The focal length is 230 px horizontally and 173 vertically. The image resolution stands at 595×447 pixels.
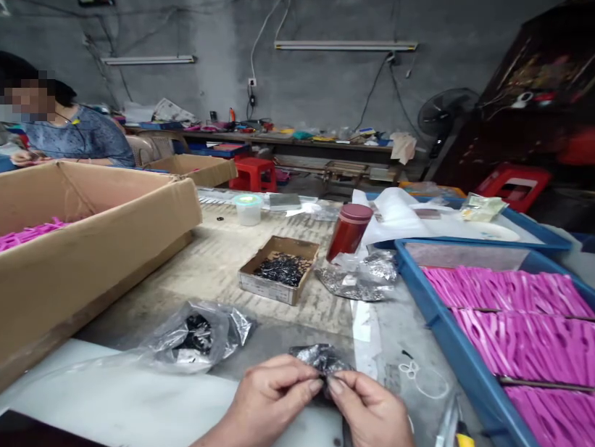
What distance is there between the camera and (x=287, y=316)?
0.40 m

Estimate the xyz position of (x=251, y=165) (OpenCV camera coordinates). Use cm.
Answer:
(-41.7, -69.8, 200.1)

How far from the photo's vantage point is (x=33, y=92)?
81.1cm

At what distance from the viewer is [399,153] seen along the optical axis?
7.030 feet

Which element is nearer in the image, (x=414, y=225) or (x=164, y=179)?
(x=164, y=179)

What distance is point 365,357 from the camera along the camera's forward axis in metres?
0.35

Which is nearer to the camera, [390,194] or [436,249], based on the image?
[436,249]

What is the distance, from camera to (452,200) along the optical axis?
783 mm

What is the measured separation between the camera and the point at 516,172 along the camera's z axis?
205.4cm

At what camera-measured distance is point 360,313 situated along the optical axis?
421 mm

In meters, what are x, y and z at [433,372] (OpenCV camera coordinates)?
(0.191, 0.278, 0.337)

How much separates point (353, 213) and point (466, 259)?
334mm

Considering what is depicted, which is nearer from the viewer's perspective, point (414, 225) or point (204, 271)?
point (204, 271)

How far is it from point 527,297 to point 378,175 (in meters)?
2.49

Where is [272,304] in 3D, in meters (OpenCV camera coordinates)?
(-0.048, 0.201, 0.424)

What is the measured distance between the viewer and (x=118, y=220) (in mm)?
301

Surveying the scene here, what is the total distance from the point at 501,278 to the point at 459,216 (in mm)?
393

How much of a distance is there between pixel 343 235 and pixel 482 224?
544 millimetres

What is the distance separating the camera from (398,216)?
67.0 cm

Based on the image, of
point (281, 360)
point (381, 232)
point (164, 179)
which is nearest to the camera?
point (281, 360)

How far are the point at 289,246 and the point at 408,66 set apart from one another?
2646 mm

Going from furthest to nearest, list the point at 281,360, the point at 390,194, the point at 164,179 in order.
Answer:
the point at 390,194 → the point at 164,179 → the point at 281,360

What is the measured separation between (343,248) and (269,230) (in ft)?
0.79
